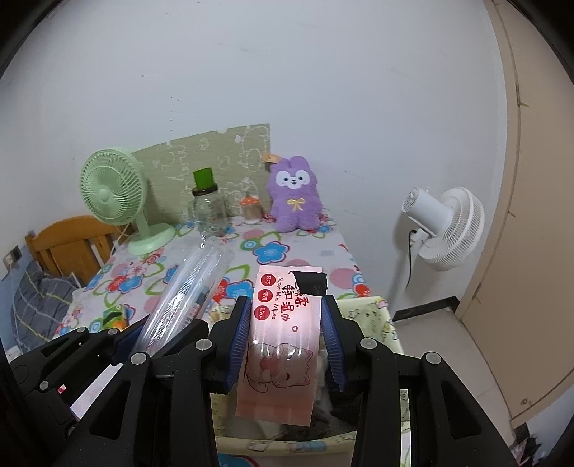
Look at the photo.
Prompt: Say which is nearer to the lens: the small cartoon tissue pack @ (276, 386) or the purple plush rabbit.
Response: The closer one is the small cartoon tissue pack.

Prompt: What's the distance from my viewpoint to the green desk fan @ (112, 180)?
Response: 38.8 centimetres from the camera.

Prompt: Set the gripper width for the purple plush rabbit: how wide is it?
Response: Approximately 12.2 centimetres.

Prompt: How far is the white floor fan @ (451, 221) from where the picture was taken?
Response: I'd say 52.1 centimetres.

